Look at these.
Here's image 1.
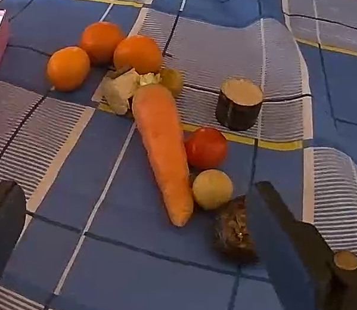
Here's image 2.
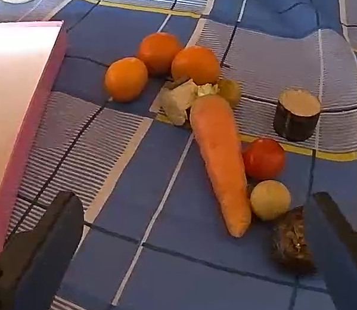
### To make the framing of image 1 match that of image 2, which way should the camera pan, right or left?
left

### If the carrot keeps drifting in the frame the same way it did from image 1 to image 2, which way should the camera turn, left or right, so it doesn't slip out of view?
right

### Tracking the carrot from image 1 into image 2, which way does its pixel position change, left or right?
right

